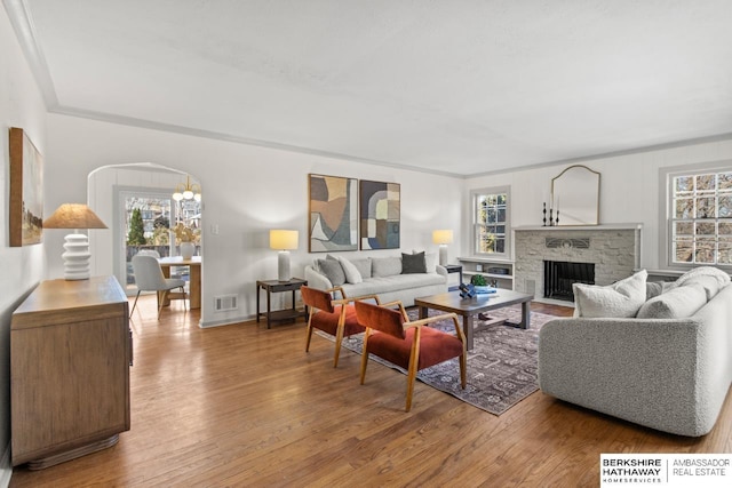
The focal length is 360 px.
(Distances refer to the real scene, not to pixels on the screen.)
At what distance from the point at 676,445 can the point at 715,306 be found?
0.98 m

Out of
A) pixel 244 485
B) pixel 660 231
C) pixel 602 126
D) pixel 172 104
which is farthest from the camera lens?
pixel 660 231

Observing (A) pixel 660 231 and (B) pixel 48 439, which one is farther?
(A) pixel 660 231

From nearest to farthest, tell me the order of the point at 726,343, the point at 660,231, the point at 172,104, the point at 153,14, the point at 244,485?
the point at 244,485
the point at 153,14
the point at 726,343
the point at 172,104
the point at 660,231

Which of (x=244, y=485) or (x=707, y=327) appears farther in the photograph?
(x=707, y=327)

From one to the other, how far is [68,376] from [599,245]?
660 cm

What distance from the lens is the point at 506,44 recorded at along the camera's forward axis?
8.21 feet

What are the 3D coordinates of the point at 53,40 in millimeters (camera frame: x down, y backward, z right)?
(-1385, -2473, -2128)

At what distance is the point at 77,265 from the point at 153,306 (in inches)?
127

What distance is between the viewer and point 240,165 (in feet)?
16.3

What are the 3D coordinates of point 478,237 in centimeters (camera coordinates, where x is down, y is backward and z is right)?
(-15, -802, 248)

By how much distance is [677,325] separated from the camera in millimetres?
2139

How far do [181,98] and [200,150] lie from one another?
119cm

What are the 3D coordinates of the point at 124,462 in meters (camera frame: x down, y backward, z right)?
(1.20, -2.00, -1.33)

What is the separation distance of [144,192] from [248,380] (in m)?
5.47

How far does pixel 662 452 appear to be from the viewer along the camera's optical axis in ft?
6.78

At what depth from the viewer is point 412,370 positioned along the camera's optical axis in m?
2.55

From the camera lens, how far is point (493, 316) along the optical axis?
517 centimetres

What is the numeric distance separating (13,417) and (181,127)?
3.45 m

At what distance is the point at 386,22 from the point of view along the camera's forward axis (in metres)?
2.25

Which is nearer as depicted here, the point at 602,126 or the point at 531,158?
the point at 602,126

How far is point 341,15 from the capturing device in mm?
2189

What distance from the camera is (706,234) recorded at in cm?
508
